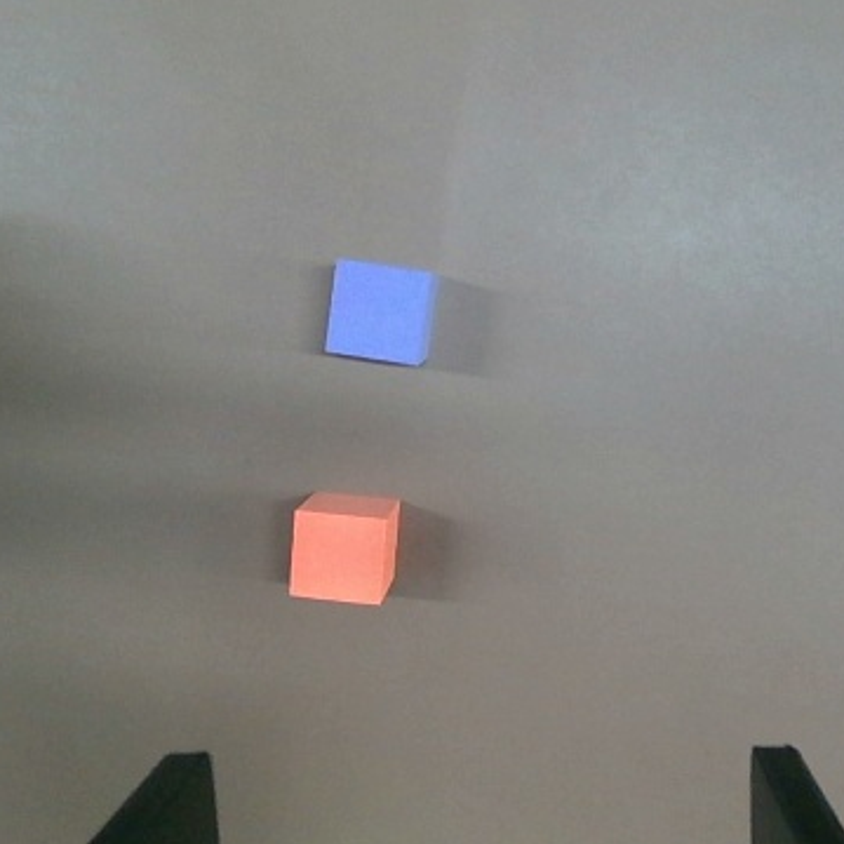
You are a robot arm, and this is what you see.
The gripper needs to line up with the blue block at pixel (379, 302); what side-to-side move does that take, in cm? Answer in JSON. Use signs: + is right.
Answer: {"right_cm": -9.0}
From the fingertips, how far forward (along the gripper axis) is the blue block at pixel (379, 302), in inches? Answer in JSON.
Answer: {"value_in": 16.9}
